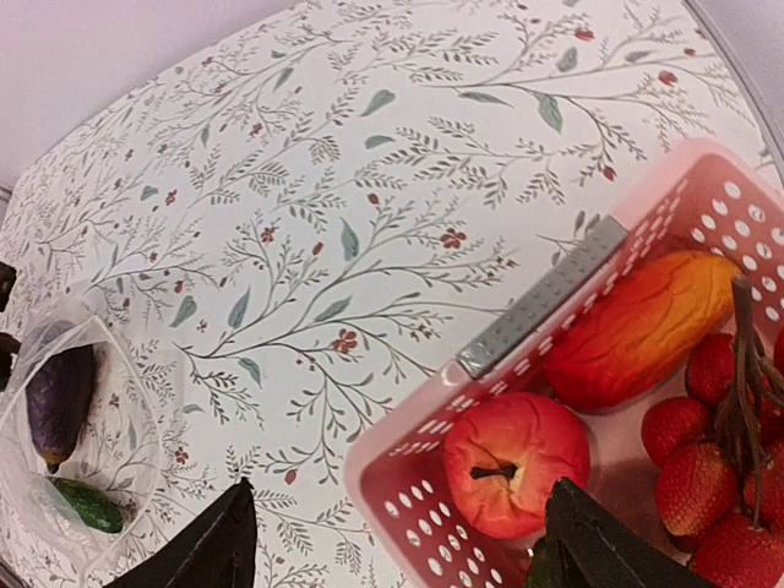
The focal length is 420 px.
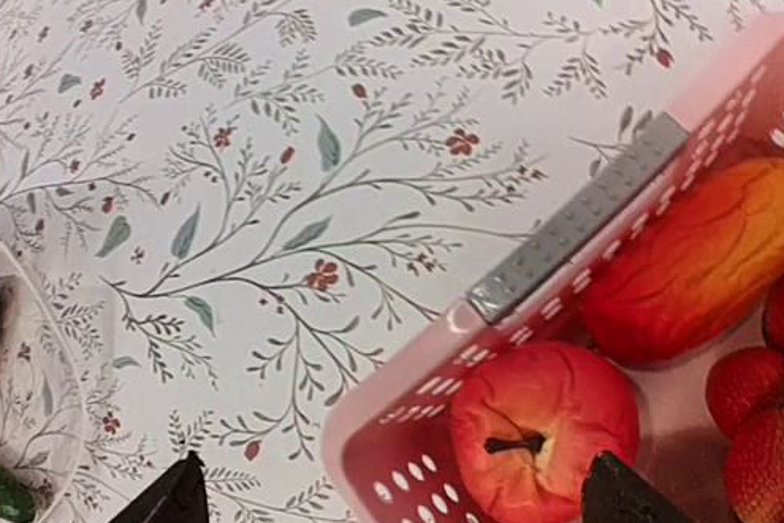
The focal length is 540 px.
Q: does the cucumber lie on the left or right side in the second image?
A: Left
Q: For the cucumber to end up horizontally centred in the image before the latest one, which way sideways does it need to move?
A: Right
